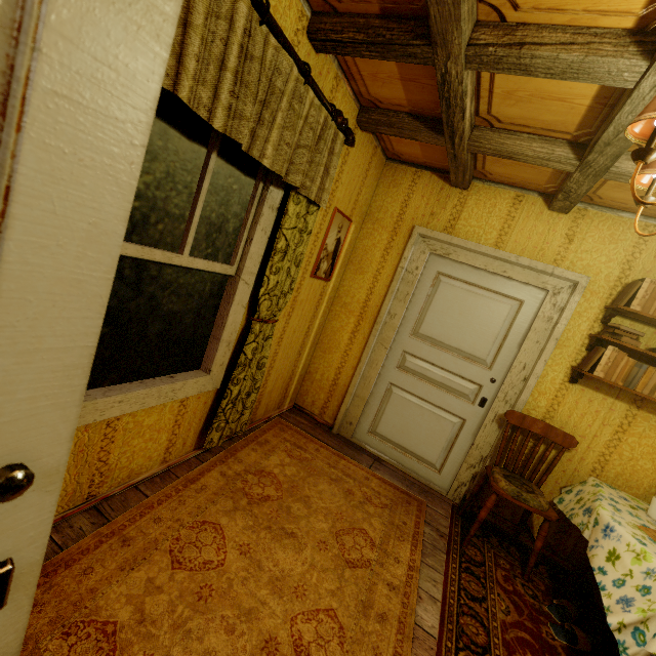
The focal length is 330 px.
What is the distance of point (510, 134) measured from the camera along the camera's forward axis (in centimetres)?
216

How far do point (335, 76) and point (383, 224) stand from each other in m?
1.48

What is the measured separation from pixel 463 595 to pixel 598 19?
121 inches

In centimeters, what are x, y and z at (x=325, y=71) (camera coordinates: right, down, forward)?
(-2, -160, 205)

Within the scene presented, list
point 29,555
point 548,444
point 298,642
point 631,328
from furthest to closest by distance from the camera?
point 548,444, point 631,328, point 298,642, point 29,555

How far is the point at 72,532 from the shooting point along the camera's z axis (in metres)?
1.66

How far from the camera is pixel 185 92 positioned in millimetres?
1174

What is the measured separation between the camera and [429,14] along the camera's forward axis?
4.49 ft

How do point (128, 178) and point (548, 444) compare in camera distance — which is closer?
point (128, 178)

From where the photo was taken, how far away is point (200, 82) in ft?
4.02

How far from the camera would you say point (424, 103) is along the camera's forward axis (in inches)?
87.0

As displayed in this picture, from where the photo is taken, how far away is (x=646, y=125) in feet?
3.48

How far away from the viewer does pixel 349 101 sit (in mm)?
2400

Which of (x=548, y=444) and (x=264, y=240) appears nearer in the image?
(x=264, y=240)

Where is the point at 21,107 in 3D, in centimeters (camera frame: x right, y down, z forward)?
(-34, -25, 36)

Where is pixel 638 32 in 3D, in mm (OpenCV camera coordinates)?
(1177, -1123, 1245)

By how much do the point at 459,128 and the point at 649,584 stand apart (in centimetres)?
272

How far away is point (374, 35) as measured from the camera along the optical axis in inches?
64.7

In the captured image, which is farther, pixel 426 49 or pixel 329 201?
pixel 329 201

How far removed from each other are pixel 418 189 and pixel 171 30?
3168 millimetres

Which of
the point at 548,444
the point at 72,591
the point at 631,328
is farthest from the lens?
the point at 548,444

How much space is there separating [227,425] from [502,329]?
256 centimetres

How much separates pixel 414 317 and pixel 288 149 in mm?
2110
